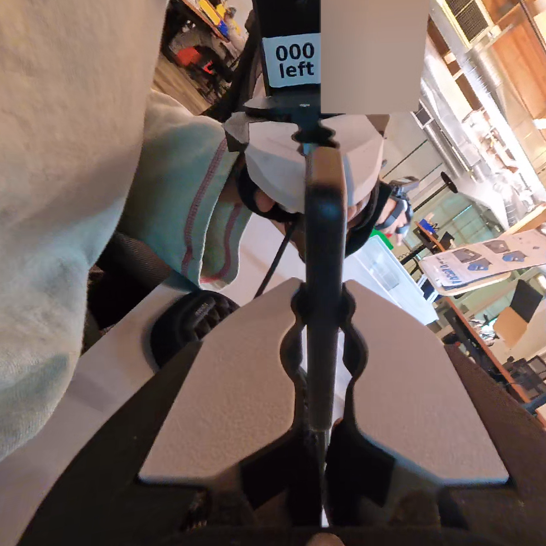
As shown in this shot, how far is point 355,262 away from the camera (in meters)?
0.604

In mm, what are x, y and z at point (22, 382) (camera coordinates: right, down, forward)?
(-97, 45, 156)

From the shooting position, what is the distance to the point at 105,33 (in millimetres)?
173

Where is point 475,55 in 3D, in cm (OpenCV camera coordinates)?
(225.1, -235.0, 395.8)

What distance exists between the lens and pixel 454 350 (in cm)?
8.6

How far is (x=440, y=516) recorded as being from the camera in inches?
2.14

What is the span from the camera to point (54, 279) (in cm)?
20.1

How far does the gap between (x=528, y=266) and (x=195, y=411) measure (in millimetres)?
1301

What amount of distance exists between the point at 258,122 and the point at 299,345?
6.14 inches

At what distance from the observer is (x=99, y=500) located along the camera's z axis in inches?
2.41

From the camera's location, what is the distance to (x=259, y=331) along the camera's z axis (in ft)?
0.325

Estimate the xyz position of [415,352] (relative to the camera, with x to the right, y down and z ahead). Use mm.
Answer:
(37, 21, 86)

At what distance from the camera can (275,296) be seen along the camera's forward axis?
0.115 metres

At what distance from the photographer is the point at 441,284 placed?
1161mm
